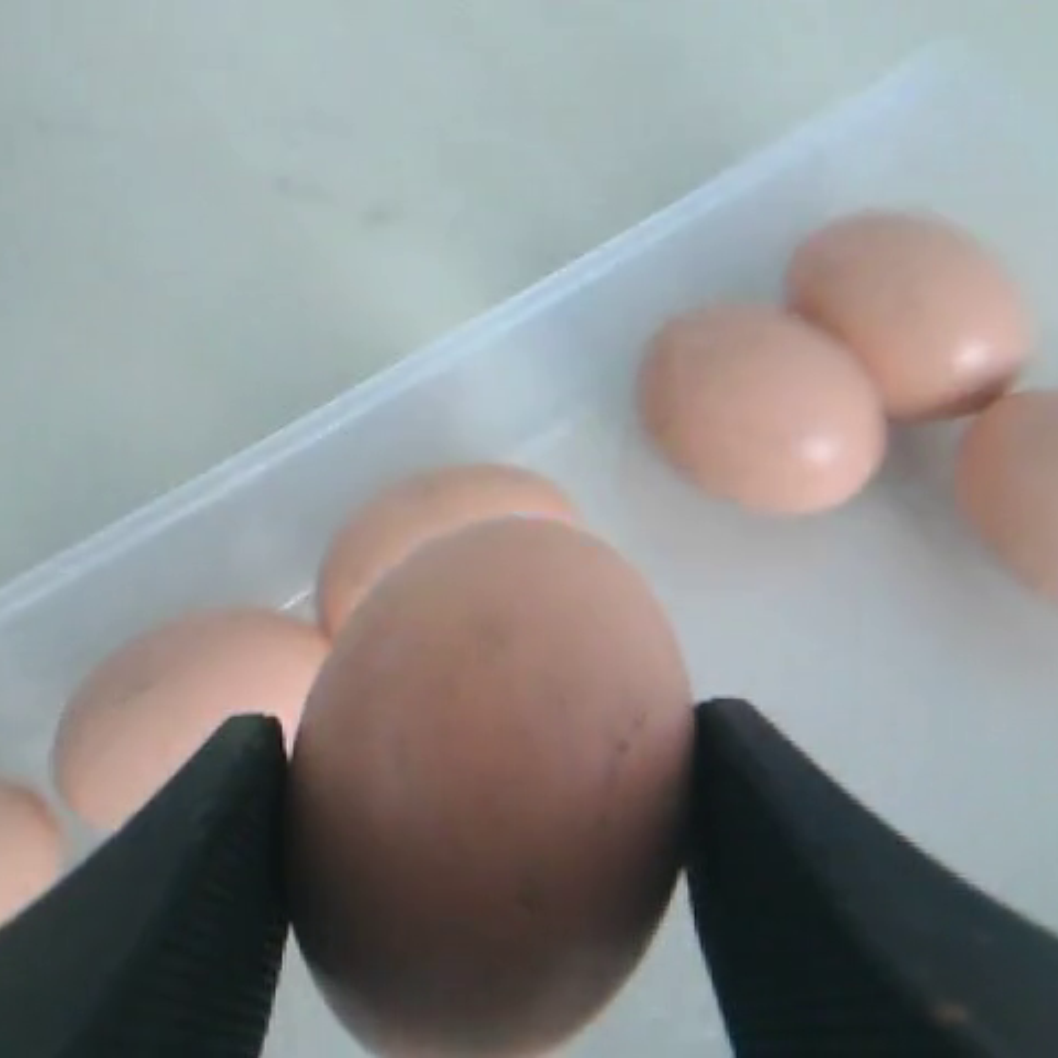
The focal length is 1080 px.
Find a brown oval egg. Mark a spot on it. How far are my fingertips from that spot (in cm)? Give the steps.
Where the fingertips would meet: pixel (483, 792), depth ≈ 12.0 cm
Brown oval egg: pixel (490, 754), depth ≈ 9.4 cm
Forward = object depth − fingertip depth = 9.4 − 12.0 = -2.6 cm
Right of the fingertips ≈ 0.0 cm
Down from the fingertips ≈ -1.0 cm
Distance = √(forward² + right² + down²) = √((-2.6)² + 0.0² + (-1.0)²) = 2.8 cm
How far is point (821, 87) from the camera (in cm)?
32.4
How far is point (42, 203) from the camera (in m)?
0.309
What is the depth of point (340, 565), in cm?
22.5
